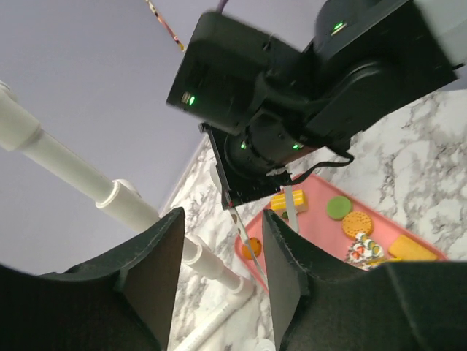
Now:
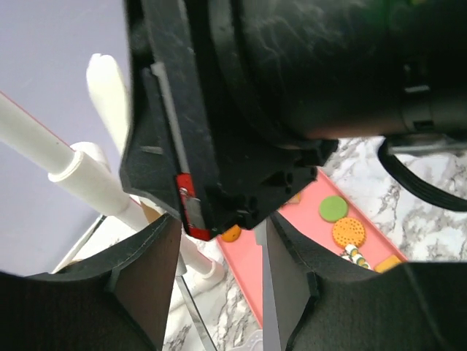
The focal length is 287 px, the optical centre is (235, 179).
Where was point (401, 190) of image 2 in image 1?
[395, 178]
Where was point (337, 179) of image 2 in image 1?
[337, 182]
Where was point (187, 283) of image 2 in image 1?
[221, 303]
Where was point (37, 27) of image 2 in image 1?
[63, 110]
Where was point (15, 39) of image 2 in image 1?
[48, 122]
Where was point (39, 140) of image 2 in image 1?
[88, 175]
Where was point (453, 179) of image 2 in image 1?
[438, 158]
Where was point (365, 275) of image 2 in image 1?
on the gripper
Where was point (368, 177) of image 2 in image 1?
[364, 173]
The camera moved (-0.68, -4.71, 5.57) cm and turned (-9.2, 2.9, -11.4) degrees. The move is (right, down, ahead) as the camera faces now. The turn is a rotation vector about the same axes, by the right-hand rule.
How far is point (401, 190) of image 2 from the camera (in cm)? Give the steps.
In image 1: (395, 178)
Lens distortion: small
With the camera's turn undone = (395, 178) rotated by (9.2, -2.9, 11.4) degrees = (379, 162)
Disparity in y = 162 - 190 = -28 px
Pixels from centre = 162 - 179 = -17 px
Depth = (focal length × move down - pixels from centre × move ahead) / disparity = (287 × (-4.71) - (-17) × 5.57) / (-28) = (-1351.77 - (-94.69)) / (-28) = -1257.08 / (-28) = 44.9 cm
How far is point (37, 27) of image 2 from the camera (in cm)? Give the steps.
In image 1: (63, 110)
Lens distortion: small
With the camera's turn undone = (63, 110) rotated by (9.2, -2.9, 11.4) degrees = (54, 17)
Disparity in x = 54 - 37 = 17 px
Pixels from centre = 54 - 235 = -181 px
Depth = (focal length × move right - pixels from centre × move ahead) / disparity = (287 × (-0.68) - (-181) × 5.57) / 17 = (-195.16 - (-1008.17)) / 17 = 813.01 / 17 = 47.8 cm
